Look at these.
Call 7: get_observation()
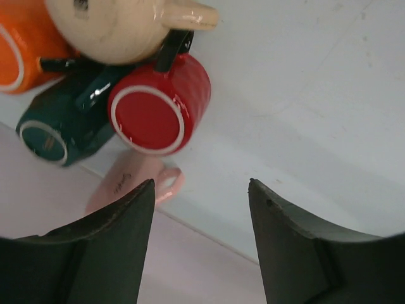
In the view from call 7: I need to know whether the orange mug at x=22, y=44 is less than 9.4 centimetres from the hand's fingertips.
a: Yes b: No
b
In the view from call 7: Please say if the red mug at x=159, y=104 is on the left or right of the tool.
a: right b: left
b
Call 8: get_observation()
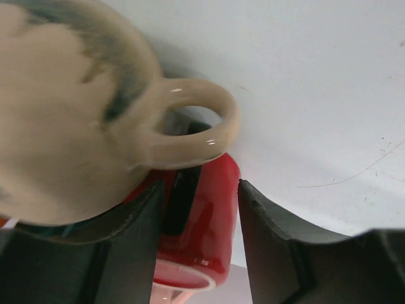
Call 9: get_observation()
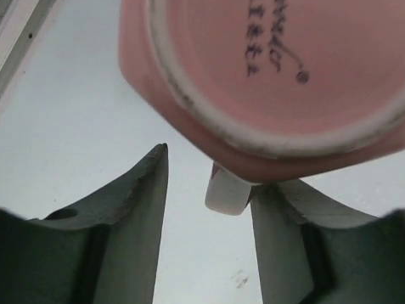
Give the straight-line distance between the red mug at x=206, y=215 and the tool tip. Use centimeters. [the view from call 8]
2.1 centimetres
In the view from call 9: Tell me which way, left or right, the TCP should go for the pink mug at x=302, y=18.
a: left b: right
b
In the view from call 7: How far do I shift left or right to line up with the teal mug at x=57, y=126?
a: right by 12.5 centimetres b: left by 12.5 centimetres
b
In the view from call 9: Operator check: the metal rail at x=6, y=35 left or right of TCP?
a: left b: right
a
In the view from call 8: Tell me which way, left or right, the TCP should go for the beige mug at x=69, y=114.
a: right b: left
b
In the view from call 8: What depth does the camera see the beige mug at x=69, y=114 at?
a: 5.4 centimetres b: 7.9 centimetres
b
